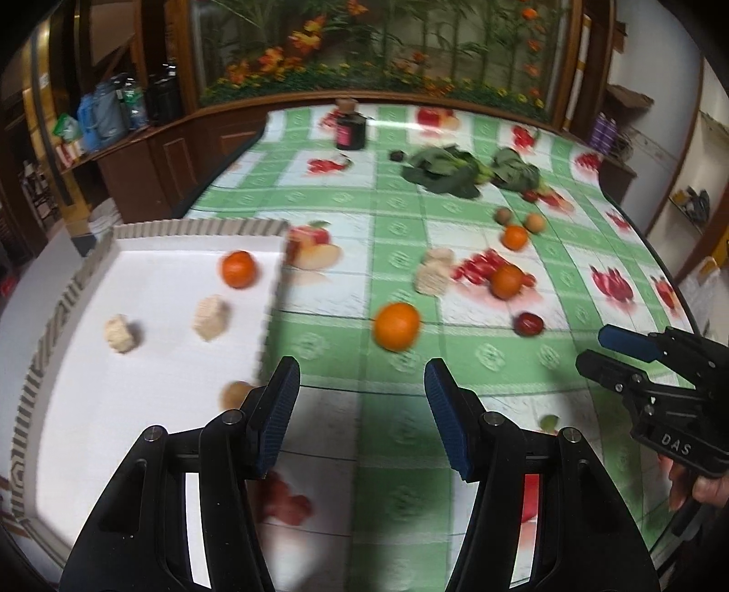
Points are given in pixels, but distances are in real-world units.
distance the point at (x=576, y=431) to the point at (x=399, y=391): 12.5 centimeters.
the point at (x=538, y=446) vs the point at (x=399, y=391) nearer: The point at (x=538, y=446).
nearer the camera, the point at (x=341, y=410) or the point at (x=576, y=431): The point at (x=576, y=431).
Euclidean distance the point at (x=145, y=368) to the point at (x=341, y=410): 15.5 centimeters.
